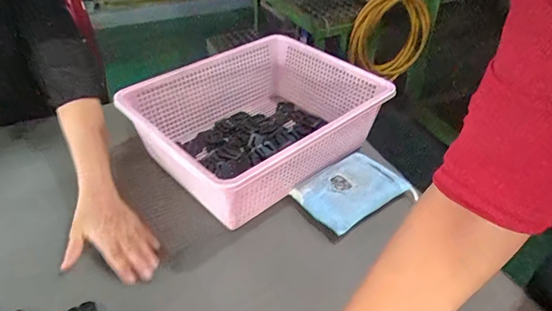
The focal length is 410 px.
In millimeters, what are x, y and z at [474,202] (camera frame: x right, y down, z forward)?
(162, 39, 333)

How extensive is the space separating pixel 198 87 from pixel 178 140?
110 millimetres

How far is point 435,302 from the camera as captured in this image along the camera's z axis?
1.051 feet

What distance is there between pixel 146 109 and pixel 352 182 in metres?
0.38

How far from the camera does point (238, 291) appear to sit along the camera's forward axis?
1.728ft

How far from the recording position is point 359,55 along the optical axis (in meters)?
1.72

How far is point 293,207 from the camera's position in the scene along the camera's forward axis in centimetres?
63.5

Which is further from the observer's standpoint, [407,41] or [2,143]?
[407,41]

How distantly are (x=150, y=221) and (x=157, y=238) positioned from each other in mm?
38

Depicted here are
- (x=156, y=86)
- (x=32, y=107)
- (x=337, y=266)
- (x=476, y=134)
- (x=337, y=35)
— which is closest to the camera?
(x=476, y=134)

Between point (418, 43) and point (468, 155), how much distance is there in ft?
5.52

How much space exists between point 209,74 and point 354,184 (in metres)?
0.35

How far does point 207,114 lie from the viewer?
2.681 feet

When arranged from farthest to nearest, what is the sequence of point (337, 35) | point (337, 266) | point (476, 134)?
point (337, 35) → point (337, 266) → point (476, 134)

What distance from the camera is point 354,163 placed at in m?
0.70

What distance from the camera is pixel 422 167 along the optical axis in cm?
204.0

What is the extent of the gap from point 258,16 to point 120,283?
244.3 cm

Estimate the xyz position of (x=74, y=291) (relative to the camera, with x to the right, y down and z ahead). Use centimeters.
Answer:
(-25.4, 17.2, 51.5)

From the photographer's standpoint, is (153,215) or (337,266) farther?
(153,215)

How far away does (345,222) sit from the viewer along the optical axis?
0.60 metres

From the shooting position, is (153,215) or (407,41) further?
(407,41)

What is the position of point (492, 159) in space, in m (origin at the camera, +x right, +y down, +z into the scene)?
(0.172, 0.003, 0.322)

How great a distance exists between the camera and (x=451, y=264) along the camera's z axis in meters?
0.32
